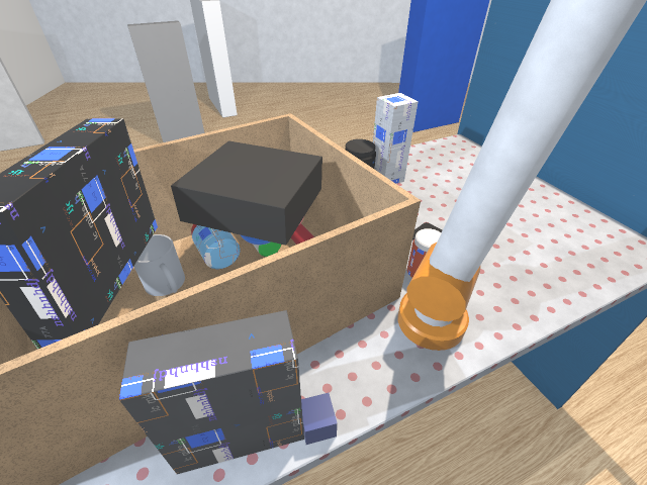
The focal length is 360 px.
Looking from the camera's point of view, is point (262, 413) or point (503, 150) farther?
point (262, 413)

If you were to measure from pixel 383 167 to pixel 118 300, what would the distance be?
67.3 cm

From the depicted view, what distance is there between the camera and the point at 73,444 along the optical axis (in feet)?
1.384

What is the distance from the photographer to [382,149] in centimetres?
91.9

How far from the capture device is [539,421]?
1.157 meters

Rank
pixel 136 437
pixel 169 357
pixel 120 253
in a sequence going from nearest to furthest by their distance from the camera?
1. pixel 169 357
2. pixel 136 437
3. pixel 120 253

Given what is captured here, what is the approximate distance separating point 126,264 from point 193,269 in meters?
0.163

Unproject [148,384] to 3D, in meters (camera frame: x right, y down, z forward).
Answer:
(-0.163, 0.132, 0.336)

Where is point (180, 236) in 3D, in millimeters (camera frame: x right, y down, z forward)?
(-316, -12, 797)

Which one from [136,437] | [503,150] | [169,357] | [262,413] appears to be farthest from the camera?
[136,437]

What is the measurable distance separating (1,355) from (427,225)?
0.786m

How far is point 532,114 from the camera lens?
0.347 meters

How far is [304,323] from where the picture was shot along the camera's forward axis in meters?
0.549

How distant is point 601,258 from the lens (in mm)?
764

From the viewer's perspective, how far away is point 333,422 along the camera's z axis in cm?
46.4

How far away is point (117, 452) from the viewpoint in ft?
1.559

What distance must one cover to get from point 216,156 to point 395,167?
48.9 cm

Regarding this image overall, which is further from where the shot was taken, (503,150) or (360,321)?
(360,321)

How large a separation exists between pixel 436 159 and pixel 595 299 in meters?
0.577

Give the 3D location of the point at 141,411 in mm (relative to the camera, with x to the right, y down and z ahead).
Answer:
(-175, 163, 347)

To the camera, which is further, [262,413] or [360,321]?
[360,321]

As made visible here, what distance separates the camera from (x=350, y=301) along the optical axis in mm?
586

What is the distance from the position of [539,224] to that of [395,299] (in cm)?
44.0
